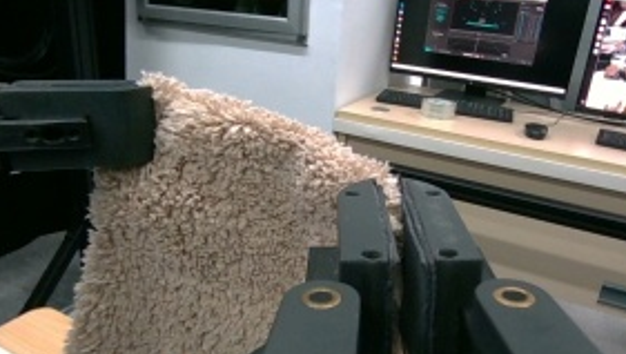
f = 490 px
Let me know how far beyond the spot at [110, 308] the spot at [453, 38] sits along the viewing direction. Round it.
Close to 1.5 m.

Which is nearer to us in this shot, the spot at [370, 1] or the spot at [580, 159]?
I'd say the spot at [580, 159].

How distant is the spot at [315, 312] from the spot at [370, 1]? Round it.
Close to 1.5 m.

I want to know how far the spot at [453, 38] is from the spot at [580, 159]. Round it.
I'd say 0.6 m.

Of the spot at [239, 50] and the spot at [315, 312], which is a longer way from the camera?
Farther: the spot at [239, 50]

Depth of the spot at [330, 23] from the viewer? Round it.
Depth: 1.4 m.

Distance of the spot at [110, 308] relative to the spot at [330, 23]? Round it.
1.3 m

